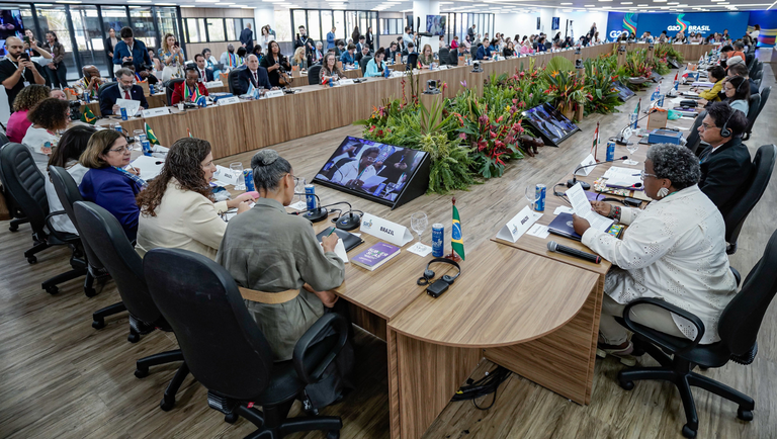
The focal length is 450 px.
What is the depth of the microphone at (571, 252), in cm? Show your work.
Edge pixels: (546, 244), (601, 259)
Physical size across the view: about 25.9 cm
Apparent size = sqrt((601 - 546)^2 + (259 - 244)^2) = 57 px
Distance from the camera = focal length * physical size / apparent size = 450 * 25.9 / 57 = 204.5 cm
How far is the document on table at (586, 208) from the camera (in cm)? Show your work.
Edge pixels: (568, 189), (606, 231)
Physical size across the view: about 30.3 cm
Apparent size = sqrt((606 - 568)^2 + (231 - 189)^2) = 57 px
Distance from the camera = focal length * physical size / apparent size = 450 * 30.3 / 57 = 239.2 cm
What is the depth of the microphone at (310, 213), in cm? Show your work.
Edge pixels: (314, 193), (296, 214)
Physical size across the view: about 15.8 cm
Apparent size = sqrt((314 - 296)^2 + (214 - 193)^2) = 28 px
Distance from the camera = focal length * physical size / apparent size = 450 * 15.8 / 28 = 253.9 cm
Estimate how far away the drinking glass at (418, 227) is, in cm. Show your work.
Edge pixels: (420, 210), (420, 242)
Physical size across the view: about 15.3 cm
Apparent size = 242 - 210 = 32 px
Distance from the camera = focal length * physical size / apparent size = 450 * 15.3 / 32 = 215.2 cm
